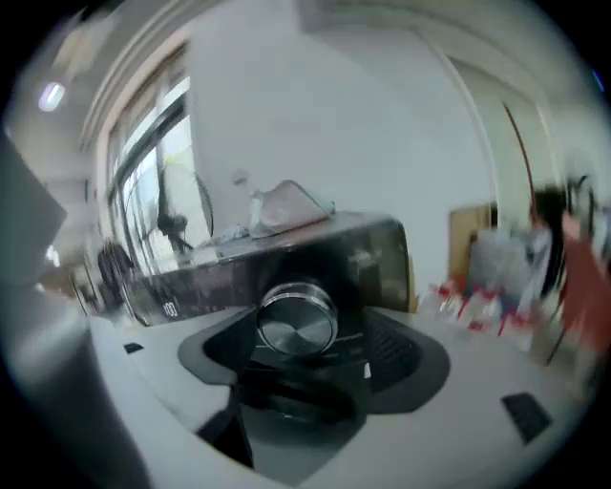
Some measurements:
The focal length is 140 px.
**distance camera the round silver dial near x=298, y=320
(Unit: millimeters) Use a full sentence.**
Seen from the camera, the round silver dial near x=298, y=320 lies at a depth of 79 millimeters.

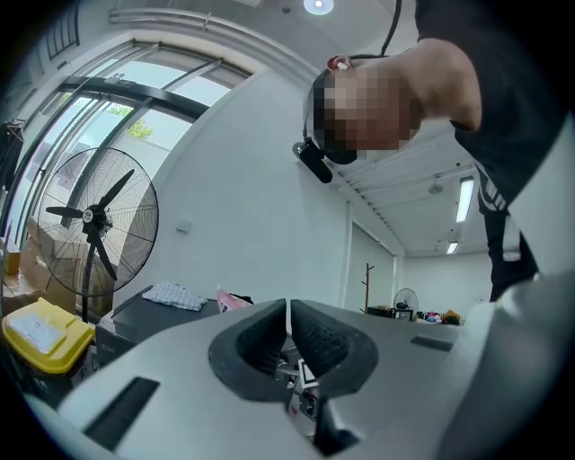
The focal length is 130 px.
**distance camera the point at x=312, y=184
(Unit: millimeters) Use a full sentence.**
Seen from the camera, the point at x=312, y=184 lies at a depth of 1691 millimeters.

